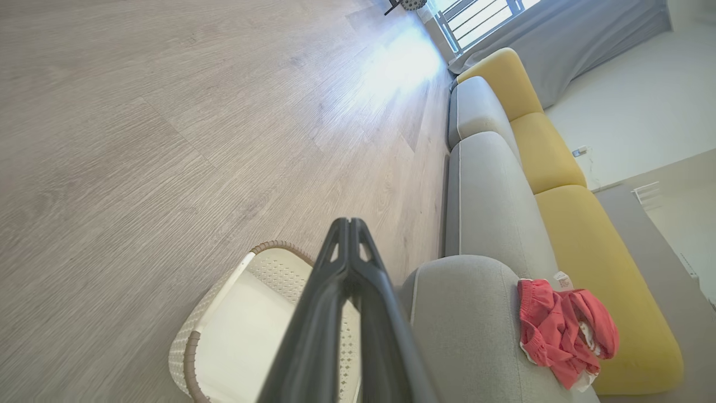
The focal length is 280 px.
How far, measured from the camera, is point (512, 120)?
2676 mm

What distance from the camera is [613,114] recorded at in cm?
231.6

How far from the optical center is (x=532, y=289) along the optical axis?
1.873ft

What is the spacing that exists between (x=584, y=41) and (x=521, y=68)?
1044 millimetres

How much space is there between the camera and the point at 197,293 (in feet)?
1.468

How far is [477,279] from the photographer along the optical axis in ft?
2.107

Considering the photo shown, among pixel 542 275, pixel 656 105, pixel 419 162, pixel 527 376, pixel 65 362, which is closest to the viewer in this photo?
pixel 65 362

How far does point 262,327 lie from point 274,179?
0.334m

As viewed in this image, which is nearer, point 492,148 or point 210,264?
point 210,264

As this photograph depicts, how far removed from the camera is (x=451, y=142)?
6.369 ft

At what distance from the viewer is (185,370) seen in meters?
0.281

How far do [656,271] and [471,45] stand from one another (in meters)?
2.879

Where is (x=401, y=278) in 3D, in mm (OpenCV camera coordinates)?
(153, 285, 902)

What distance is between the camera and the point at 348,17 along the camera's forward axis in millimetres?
1439

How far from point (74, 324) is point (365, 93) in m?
1.174

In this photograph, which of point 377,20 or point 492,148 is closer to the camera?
point 492,148

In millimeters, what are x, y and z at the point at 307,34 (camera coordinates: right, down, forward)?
(-187, -610, 1049)

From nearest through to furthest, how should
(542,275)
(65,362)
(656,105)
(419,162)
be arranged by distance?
(65,362) → (542,275) → (419,162) → (656,105)

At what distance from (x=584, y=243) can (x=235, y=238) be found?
1664 millimetres

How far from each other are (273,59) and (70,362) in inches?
32.12

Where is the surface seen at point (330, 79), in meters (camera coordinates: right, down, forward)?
(-0.098, -0.437, 1.053)

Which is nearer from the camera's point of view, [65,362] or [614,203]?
[65,362]

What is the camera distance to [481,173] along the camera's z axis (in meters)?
1.372
